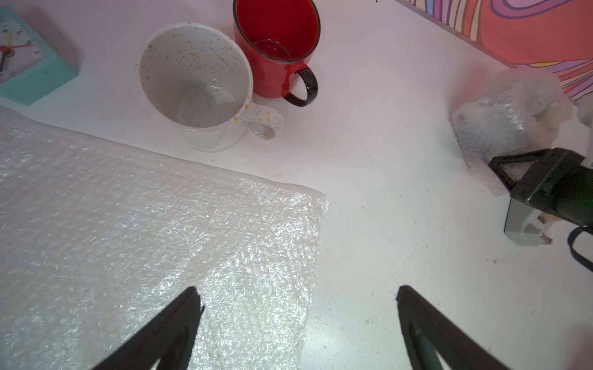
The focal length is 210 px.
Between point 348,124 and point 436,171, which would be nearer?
point 348,124

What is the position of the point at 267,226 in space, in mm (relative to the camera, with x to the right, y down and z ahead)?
(-37, 53, 261)

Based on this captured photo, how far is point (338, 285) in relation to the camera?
28.0 centimetres

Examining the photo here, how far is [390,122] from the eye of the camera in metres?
0.330

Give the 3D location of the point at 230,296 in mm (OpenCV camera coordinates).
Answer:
(-77, 126, 242)

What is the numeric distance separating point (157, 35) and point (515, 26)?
0.595m

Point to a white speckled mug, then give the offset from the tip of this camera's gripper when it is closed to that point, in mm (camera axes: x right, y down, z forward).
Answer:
(195, 84), offset (-118, -158, 146)

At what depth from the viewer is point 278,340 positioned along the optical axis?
0.252 m

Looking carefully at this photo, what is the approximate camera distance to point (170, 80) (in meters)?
0.207

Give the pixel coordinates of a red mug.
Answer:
(275, 48)

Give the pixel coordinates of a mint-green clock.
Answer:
[22,60]

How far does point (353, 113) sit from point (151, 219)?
0.293 metres

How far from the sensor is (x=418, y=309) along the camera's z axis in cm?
8.0

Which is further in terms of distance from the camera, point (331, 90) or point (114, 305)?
point (331, 90)

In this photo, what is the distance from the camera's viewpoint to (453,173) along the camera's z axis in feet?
1.168

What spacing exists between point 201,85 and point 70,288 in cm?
23.8

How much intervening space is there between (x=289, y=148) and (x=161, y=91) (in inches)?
5.91

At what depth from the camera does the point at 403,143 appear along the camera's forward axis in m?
0.333

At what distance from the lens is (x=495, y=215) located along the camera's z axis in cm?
37.4

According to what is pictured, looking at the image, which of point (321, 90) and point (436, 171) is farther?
point (436, 171)
